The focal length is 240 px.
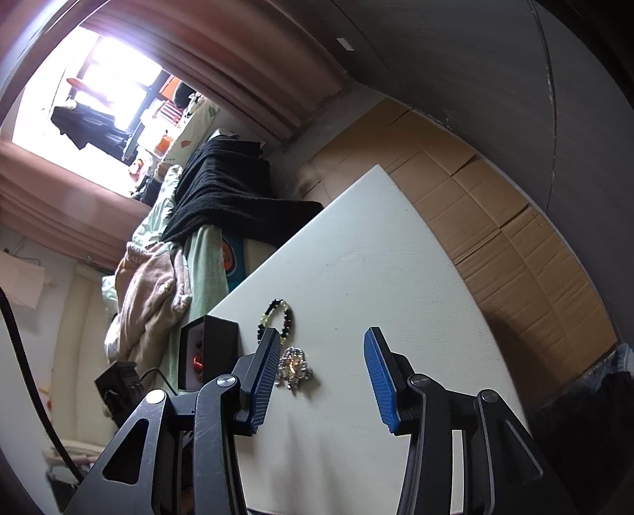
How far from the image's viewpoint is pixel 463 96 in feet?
1.444

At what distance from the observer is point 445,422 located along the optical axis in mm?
56

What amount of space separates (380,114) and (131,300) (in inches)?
49.95

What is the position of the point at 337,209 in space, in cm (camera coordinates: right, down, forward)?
(2.0, -7.7, 29.4)

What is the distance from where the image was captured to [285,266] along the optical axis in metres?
0.327

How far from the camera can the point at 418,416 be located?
0.219 feet

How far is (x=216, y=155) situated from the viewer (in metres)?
0.951

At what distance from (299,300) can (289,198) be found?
3.337 feet

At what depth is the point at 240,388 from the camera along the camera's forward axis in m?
0.077

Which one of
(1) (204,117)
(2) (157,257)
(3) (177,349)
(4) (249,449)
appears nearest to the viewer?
(4) (249,449)

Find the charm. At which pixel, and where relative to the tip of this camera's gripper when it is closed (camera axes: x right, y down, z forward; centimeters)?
(293, 368), offset (-3.1, 6.8, 12.3)

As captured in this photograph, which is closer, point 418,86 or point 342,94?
point 418,86

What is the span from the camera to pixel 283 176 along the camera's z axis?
134.2 centimetres

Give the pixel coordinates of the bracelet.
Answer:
[277, 321]

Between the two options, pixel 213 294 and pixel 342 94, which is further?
pixel 342 94

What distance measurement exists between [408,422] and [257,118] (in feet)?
5.143

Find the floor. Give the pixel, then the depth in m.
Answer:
(495, 221), 0.534 m

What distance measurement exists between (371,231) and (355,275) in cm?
5.0

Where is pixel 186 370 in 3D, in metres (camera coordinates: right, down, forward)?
(-0.227, 0.166, 0.346)

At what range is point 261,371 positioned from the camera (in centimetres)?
8.9
